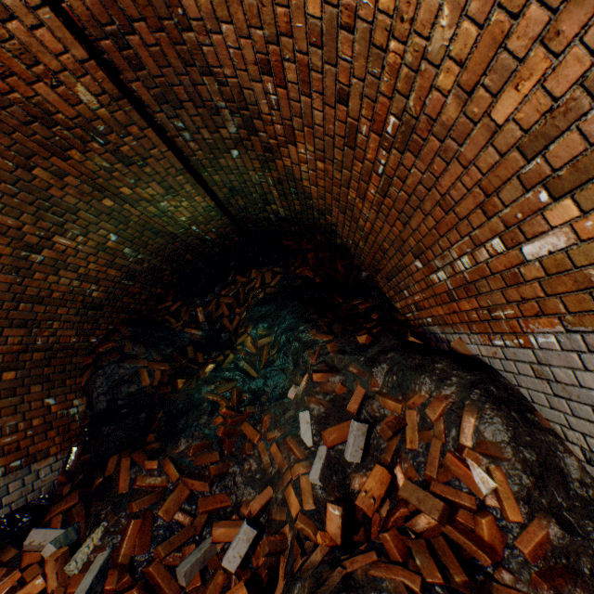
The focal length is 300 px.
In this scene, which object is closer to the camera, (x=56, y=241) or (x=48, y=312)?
(x=56, y=241)

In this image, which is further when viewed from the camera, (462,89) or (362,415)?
(362,415)

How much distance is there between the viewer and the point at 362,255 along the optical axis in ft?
14.0

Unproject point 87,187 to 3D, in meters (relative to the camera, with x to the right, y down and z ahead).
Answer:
(-2.12, -1.11, 3.01)

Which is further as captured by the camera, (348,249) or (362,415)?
(348,249)

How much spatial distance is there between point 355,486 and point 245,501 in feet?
3.34

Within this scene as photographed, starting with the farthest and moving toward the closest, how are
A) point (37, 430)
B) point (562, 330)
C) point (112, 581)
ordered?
point (37, 430)
point (112, 581)
point (562, 330)

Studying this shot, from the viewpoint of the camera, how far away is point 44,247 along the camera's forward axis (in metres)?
3.15

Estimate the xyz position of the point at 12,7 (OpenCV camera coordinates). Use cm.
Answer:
(-147, -149, 153)

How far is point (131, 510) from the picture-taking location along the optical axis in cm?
245

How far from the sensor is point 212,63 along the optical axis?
2.02 metres

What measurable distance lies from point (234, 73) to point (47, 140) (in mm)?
1547

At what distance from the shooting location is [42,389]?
139 inches

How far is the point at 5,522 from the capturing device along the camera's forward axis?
2697 millimetres

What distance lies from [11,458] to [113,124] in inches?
135

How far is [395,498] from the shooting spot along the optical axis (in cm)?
220

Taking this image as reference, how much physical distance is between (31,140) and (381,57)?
256cm

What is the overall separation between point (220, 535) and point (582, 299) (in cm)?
292

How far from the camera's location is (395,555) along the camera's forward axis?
1.68 m

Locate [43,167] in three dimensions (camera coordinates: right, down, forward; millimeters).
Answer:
(-2215, -1130, 2592)

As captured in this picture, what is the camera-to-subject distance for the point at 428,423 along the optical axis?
2.22 meters

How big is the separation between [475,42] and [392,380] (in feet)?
7.30

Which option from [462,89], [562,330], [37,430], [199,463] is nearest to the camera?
[462,89]
